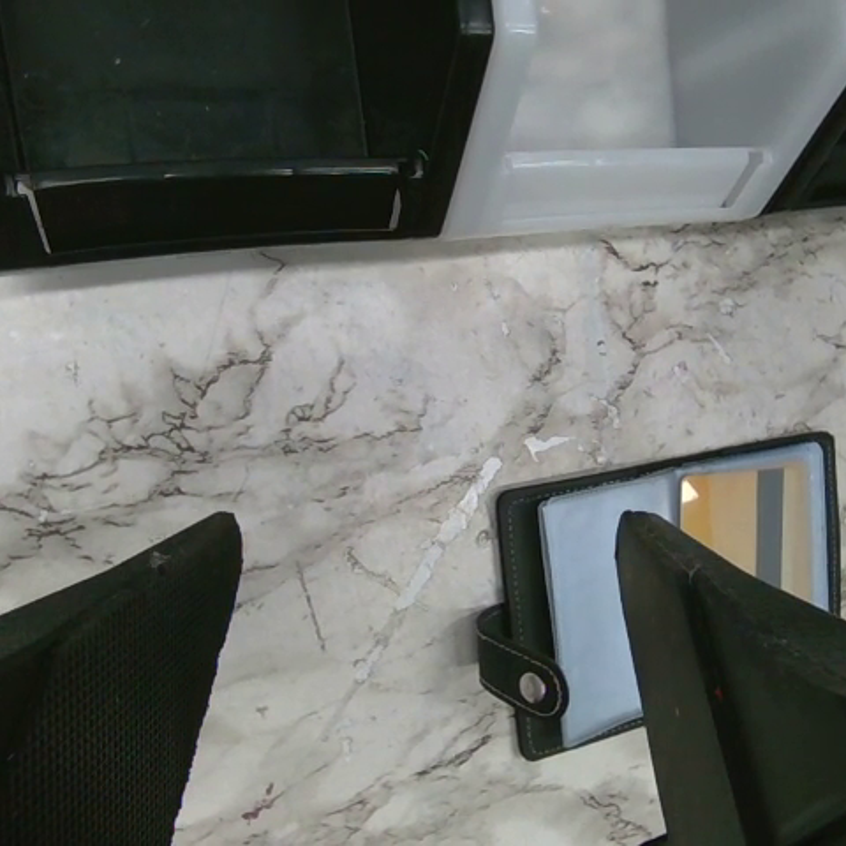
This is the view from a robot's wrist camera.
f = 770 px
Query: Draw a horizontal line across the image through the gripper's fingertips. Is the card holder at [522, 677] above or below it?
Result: Below
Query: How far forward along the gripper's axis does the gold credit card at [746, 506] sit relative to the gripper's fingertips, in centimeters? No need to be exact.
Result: Approx. 9 centimeters
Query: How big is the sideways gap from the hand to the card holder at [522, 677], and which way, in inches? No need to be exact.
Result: Right by 1 inch
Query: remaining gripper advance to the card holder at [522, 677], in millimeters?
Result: Approx. 16 millimeters
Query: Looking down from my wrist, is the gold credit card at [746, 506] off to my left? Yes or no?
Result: No
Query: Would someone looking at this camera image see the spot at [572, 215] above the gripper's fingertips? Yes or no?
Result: Yes
